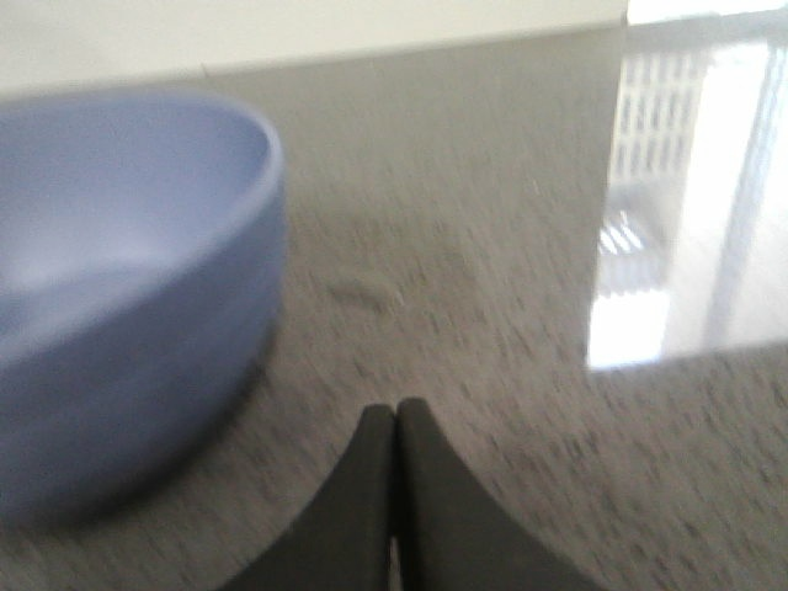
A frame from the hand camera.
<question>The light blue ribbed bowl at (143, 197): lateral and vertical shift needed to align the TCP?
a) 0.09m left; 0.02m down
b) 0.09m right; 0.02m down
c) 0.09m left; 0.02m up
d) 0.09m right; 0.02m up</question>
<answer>c</answer>
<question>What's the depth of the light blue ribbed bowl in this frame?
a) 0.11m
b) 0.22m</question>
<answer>b</answer>
